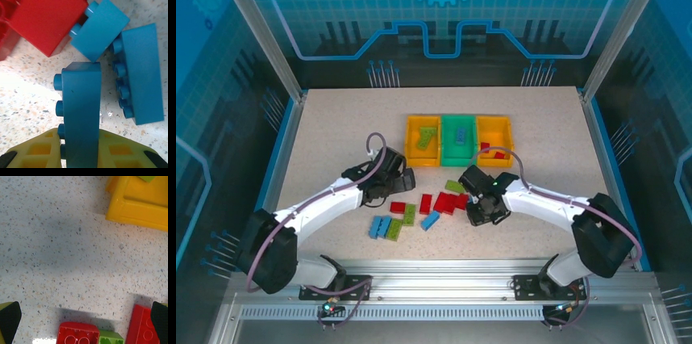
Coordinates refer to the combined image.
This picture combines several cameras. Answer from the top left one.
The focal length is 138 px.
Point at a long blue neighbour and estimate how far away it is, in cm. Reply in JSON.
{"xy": [140, 74], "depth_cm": 8.4}
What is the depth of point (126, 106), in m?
0.10
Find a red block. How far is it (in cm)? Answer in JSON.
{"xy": [45, 24], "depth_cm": 8.0}
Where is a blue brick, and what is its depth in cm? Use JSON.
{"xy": [80, 112], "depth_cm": 6.8}
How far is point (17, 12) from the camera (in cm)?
7.9
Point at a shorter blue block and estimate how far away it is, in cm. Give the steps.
Pixel: (99, 29)
Edges: (86, 19), (112, 41)
Apparent size = √((112 − 86)² + (41 − 19)²) = 34 px
Physical size ≈ 1.9 cm
Depth = focal length × physical size / apparent size = 138 × 1.9 / 34 = 7.7 cm
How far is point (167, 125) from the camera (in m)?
0.13
